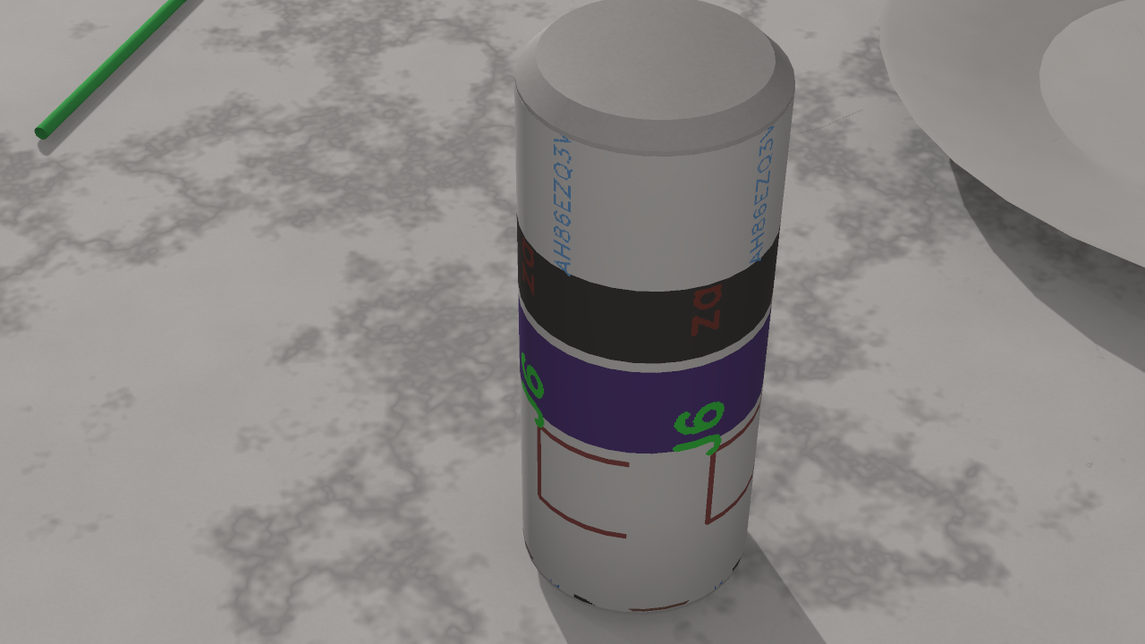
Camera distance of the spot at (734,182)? ~30.3 cm
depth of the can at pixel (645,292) ~31.4 cm
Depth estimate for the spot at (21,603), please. ~38.1 cm
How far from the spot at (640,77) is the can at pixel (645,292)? ~4.1 cm
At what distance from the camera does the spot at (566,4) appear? ~59.5 cm
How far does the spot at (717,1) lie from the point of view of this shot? ~59.7 cm
